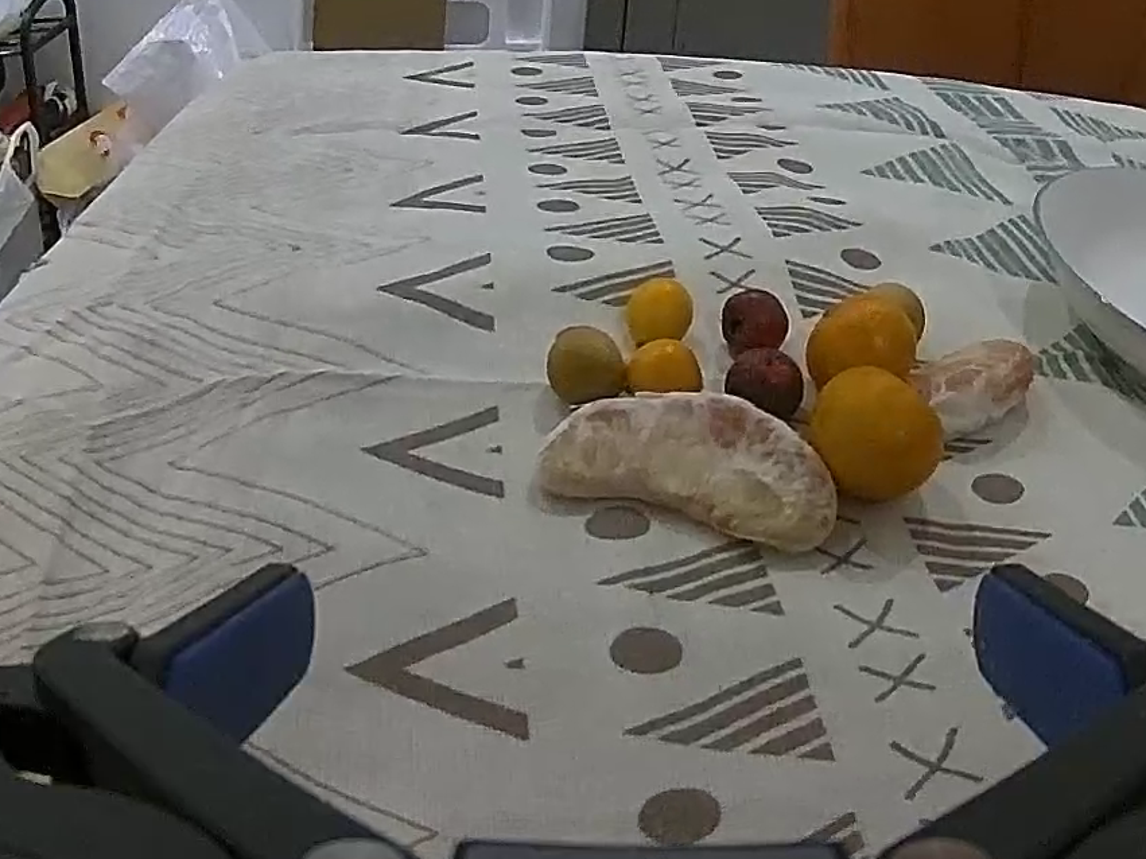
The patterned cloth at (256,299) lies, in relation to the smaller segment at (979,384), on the left side of it in the image.
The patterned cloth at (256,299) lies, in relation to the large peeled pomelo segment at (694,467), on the left side of it in the image.
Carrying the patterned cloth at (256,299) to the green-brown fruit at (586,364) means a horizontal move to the right in the frame.
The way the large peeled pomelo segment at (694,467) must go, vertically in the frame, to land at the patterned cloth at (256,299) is up.
